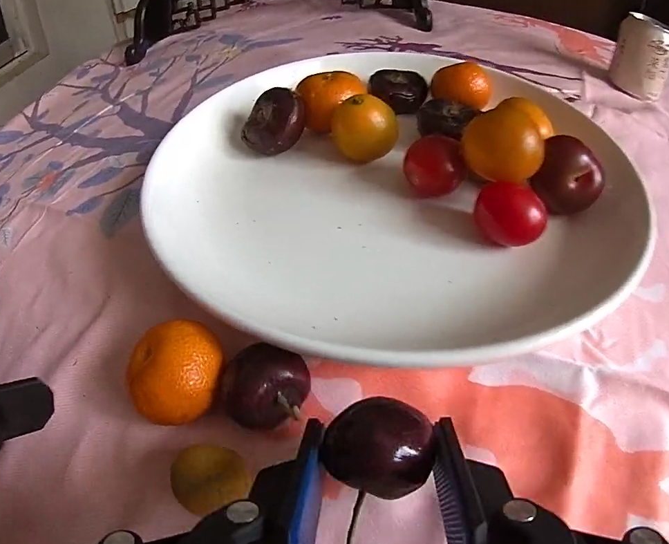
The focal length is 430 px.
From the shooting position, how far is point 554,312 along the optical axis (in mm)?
134

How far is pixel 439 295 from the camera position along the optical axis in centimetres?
16.6

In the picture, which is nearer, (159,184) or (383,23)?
(159,184)

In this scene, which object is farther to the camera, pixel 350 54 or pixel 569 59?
pixel 569 59

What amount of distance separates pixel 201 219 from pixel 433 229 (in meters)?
0.111

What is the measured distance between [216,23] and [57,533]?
23.96 inches

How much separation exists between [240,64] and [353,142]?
0.232 metres

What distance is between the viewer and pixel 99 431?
0.465 feet

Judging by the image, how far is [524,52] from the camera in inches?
15.58

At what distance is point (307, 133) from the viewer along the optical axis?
25.4cm

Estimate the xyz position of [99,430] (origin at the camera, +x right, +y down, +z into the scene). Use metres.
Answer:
(-0.095, 0.059, 0.142)

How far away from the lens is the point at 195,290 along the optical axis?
13.8 centimetres

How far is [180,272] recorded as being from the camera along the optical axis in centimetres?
14.5

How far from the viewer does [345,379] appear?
0.497 feet

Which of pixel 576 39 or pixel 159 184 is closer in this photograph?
pixel 159 184

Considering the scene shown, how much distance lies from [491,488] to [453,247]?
0.123 metres

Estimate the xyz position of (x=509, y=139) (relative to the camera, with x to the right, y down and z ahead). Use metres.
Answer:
(0.074, -0.060, 0.169)
